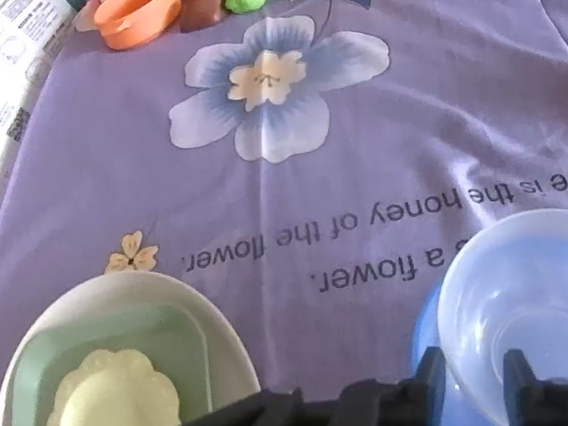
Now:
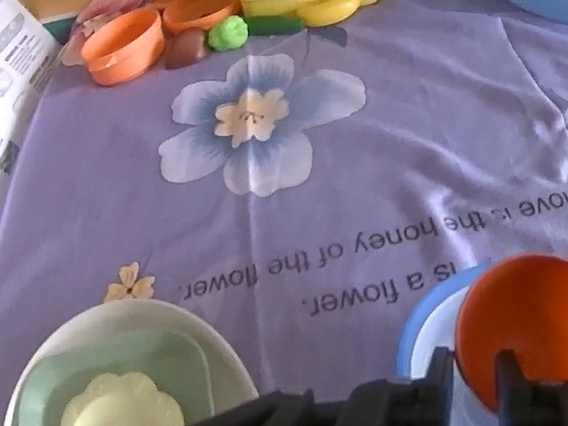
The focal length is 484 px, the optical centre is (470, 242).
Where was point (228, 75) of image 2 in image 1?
[245, 37]
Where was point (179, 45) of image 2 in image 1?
[196, 8]
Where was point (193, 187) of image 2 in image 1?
[203, 153]
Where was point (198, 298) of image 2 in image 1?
[201, 270]
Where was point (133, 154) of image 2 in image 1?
[143, 119]
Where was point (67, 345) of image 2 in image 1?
[65, 319]
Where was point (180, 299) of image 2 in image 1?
[182, 271]
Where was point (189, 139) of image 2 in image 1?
[201, 103]
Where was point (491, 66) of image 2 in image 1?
[523, 31]
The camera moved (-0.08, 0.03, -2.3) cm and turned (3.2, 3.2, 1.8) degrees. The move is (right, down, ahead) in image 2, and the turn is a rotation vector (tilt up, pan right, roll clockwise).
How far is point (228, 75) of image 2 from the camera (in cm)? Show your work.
In image 1: (245, 37)
Lens distortion: too large to triangulate
Estimated depth ~ 37.0 cm
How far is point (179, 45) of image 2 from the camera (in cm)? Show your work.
In image 1: (196, 8)
Lens distortion: too large to triangulate
Estimated depth ~ 37.1 cm
